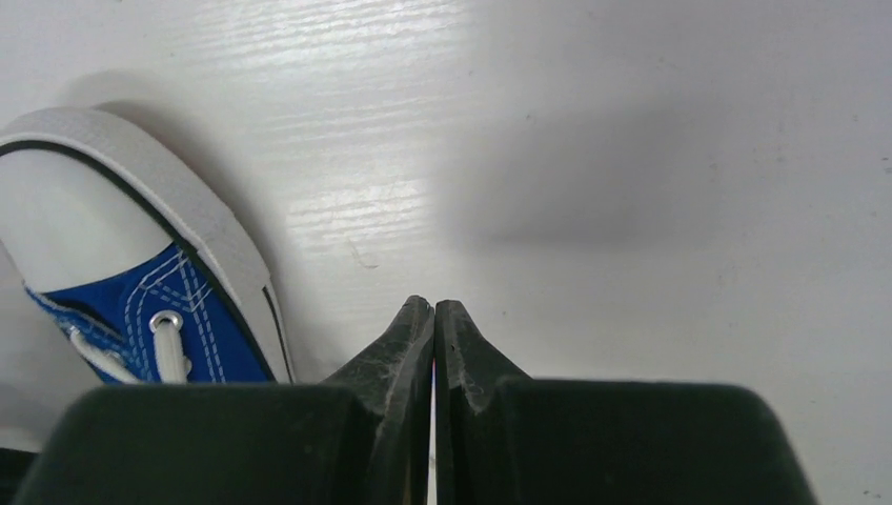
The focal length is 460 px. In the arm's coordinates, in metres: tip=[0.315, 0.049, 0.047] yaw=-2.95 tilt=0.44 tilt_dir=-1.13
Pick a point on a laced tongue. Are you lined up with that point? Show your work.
Laced tongue: at (165, 323)
Spot straight below the gripper: (446, 256)
Error right in the picture ≈ -0.095 m
Error up in the picture ≈ -0.011 m
Picture right, in the arm's axes = (cos(yaw), sin(yaw)) = (cos(-2.95), sin(-2.95)) = (-0.982, -0.190)
Picture up, in the arm's axes = (-sin(yaw), cos(yaw)) = (0.190, -0.982)
Move = error right × picture right + error up × picture up = -0.095 × (-0.982, -0.190) + (-0.011) × (0.190, -0.982) = (0.091, 0.029) m
Target = tip + move = (0.315, 0.049) + (0.091, 0.029) = (0.406, 0.078) m
Distance to move = √(0.091² + 0.029²) = 0.096 m
Lined up (within 0.02 m)? 0.096 ≥ 0.02, so no
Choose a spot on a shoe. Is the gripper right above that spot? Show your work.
Shoe: at (135, 255)
Spot straight below the gripper: (446, 256)
Error right in the picture ≈ -0.099 m
Error up in the picture ≈ 0.015 m
Picture right, in the arm's axes = (cos(yaw), sin(yaw)) = (cos(-2.95), sin(-2.95)) = (-0.982, -0.190)
Picture up, in the arm's axes = (-sin(yaw), cos(yaw)) = (0.190, -0.982)
Move = error right × picture right + error up × picture up = -0.099 × (-0.982, -0.190) + 0.015 × (0.190, -0.982) = (0.100, 0.004) m
Target = tip + move = (0.315, 0.049) + (0.100, 0.004) = (0.415, 0.053) m
Distance to move = √(0.100² + 0.004²) = 0.100 m
Lined up (within 0.02 m)? 0.100 ≥ 0.02, so no
